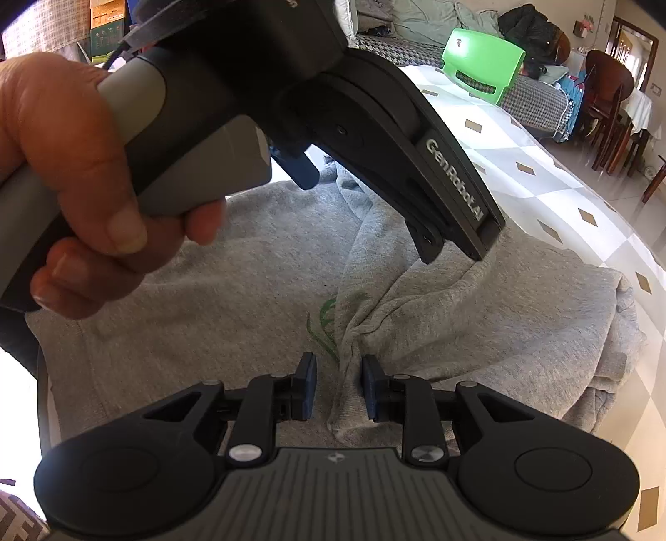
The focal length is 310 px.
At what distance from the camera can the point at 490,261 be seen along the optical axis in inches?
8.72

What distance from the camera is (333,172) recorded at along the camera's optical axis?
0.32 m

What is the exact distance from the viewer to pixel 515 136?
625 mm

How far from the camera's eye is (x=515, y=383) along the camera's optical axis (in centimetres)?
14.6

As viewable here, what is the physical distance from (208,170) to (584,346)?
0.23 metres

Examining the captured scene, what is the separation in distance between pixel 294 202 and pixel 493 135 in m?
0.60

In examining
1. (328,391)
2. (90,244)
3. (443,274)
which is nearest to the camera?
(90,244)

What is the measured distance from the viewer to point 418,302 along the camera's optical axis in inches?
7.18

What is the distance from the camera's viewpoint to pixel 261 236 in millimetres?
262

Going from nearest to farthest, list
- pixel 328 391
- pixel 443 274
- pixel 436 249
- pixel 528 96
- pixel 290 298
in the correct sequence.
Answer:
pixel 436 249 < pixel 328 391 < pixel 443 274 < pixel 290 298 < pixel 528 96

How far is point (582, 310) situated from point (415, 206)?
189 mm

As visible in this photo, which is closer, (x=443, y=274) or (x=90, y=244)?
(x=90, y=244)

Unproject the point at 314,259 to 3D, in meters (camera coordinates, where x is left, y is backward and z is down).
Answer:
(0.017, -0.250, -0.024)

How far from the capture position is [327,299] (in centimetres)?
22.6

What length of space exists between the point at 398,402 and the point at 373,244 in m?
0.14

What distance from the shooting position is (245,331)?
0.20m

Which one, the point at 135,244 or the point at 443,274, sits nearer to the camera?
the point at 135,244

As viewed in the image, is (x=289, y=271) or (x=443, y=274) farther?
(x=289, y=271)

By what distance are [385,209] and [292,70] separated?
180 mm

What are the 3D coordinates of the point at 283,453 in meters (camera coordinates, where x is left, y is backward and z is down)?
(0.011, -0.058, 0.034)

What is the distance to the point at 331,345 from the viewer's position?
0.20 m

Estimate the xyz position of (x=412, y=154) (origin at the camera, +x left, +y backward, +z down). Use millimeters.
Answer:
(-22, -79, -38)

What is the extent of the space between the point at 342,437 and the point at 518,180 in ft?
1.82
